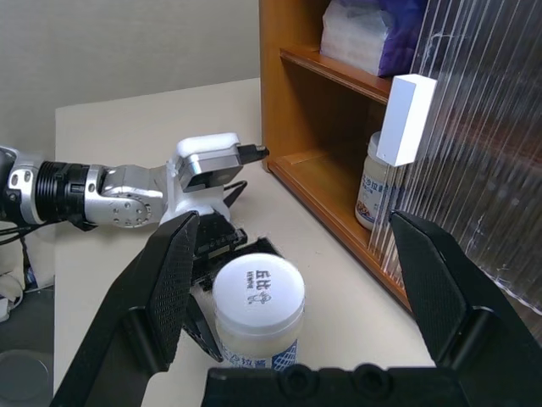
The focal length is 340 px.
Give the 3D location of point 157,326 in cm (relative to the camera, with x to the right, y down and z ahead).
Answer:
(-2.4, 2.7, 7.2)

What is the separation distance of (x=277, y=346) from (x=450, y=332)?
5.10 inches

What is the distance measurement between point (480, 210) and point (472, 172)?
0.081 feet

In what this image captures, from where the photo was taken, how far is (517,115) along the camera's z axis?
17.3cm

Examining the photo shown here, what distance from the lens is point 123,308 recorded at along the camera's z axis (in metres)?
0.067

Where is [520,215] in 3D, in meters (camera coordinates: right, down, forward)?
(0.143, 0.007, 0.187)

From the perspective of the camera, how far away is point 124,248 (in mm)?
353

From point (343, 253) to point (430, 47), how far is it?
20.2 centimetres

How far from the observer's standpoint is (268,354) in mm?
187

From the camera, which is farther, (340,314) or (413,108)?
(340,314)

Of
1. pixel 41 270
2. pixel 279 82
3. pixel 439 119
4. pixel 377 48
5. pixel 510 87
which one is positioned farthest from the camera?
pixel 41 270

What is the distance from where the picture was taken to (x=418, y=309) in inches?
3.46

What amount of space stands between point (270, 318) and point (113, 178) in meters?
0.222

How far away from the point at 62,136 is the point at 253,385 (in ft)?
1.978

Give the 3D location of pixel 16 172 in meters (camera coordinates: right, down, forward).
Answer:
(-0.220, -0.027, 0.289)

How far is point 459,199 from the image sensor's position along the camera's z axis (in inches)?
8.52

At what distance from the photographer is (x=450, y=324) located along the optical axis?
2.84 inches

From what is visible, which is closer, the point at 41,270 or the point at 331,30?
the point at 331,30

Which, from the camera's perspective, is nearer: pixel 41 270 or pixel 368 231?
pixel 368 231

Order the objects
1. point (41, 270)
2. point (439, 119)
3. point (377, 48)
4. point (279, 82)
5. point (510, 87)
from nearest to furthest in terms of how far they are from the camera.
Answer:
point (510, 87), point (439, 119), point (377, 48), point (279, 82), point (41, 270)

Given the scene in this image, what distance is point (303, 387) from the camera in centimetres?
6.1

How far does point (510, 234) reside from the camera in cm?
19.5

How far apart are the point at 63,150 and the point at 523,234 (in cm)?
56.5
